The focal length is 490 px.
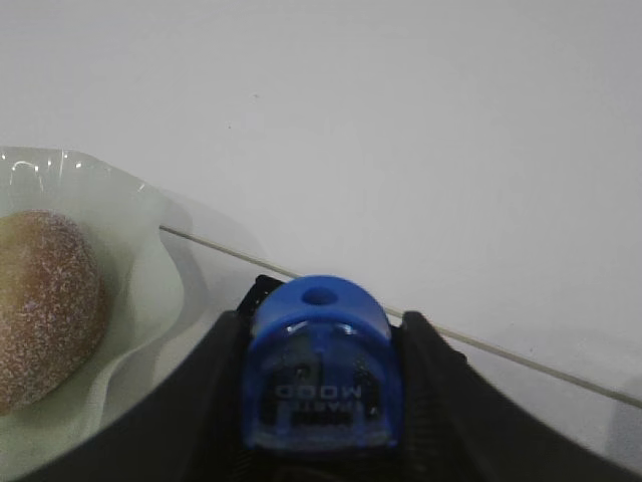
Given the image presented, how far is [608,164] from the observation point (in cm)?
37.0

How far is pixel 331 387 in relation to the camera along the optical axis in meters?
0.10

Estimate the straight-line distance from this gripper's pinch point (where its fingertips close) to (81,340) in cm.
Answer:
17.0

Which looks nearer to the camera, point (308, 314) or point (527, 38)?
point (308, 314)

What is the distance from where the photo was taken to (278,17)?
540 millimetres

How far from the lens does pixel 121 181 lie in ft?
0.95

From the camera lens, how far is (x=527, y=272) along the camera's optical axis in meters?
0.30

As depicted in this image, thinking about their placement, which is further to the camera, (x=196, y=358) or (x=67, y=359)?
(x=67, y=359)

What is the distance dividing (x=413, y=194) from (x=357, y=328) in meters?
0.26

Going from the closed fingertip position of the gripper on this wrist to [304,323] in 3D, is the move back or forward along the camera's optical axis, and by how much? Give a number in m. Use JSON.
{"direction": "back", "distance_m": 0.023}

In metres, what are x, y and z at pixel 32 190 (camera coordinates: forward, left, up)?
(0.306, 0.179, 0.019)

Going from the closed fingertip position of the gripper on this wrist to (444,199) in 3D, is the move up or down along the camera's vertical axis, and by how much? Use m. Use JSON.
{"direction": "up", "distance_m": 0.041}

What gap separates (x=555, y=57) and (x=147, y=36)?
0.41m

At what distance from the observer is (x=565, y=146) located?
385 millimetres

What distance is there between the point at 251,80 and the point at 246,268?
218 millimetres

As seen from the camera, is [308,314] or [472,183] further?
[472,183]

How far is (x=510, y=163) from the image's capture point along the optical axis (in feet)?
1.22

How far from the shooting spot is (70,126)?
0.41 meters

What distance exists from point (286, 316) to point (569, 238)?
0.908 feet

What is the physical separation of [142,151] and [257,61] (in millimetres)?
154

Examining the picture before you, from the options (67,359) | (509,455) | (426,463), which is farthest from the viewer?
(67,359)

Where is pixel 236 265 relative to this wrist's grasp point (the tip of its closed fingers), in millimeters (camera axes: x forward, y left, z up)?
(187, 53, -2)

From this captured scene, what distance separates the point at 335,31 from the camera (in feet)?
1.70

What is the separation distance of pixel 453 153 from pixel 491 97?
0.287 ft

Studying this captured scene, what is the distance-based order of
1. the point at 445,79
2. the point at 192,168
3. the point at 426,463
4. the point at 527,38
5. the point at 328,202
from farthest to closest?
the point at 527,38, the point at 445,79, the point at 192,168, the point at 328,202, the point at 426,463

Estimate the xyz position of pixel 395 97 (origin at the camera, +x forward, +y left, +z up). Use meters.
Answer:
(0.433, -0.064, 0.109)

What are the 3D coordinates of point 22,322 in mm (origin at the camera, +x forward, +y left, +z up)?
(214, 130, -44)
